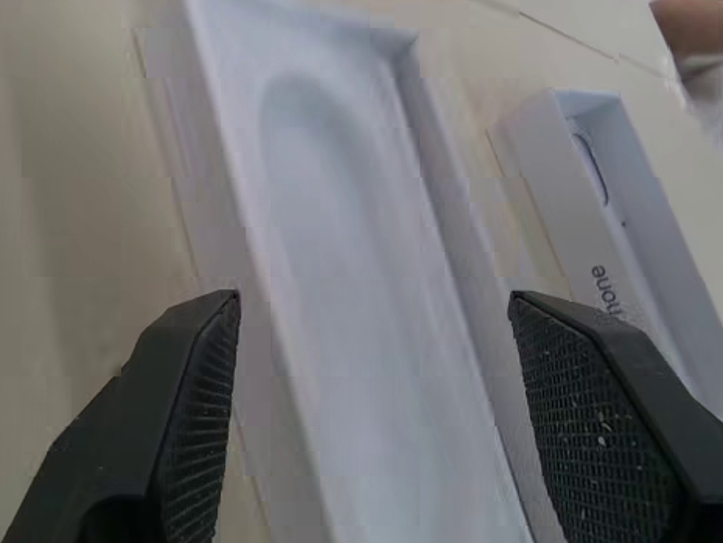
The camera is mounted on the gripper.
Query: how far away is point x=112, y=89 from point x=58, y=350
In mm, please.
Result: 67
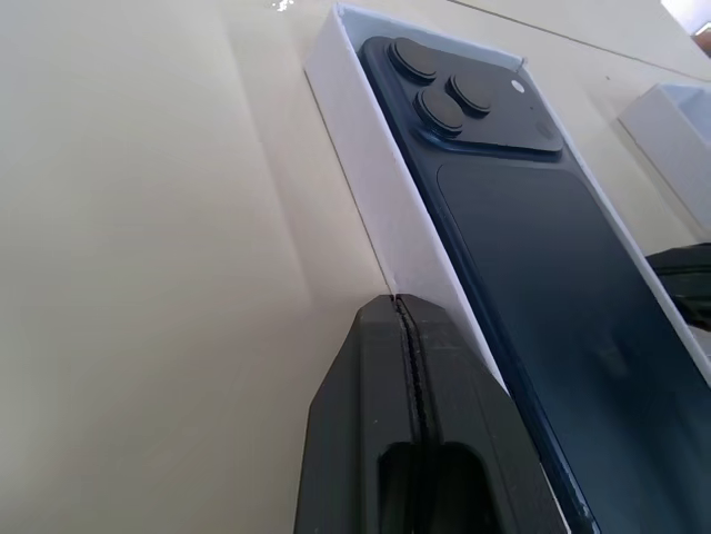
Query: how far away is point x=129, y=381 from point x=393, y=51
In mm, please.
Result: 103
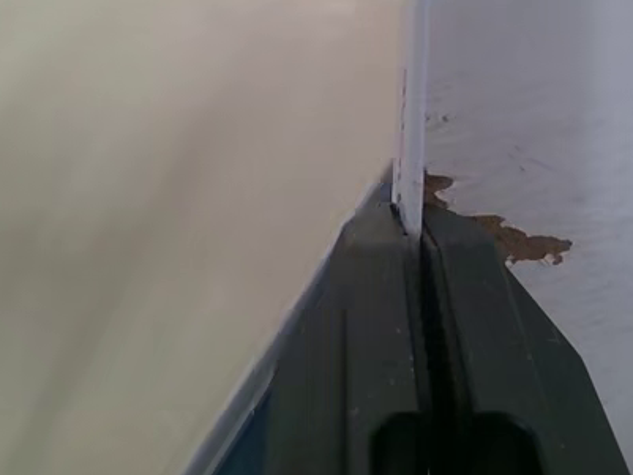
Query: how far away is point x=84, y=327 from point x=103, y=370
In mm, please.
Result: 23
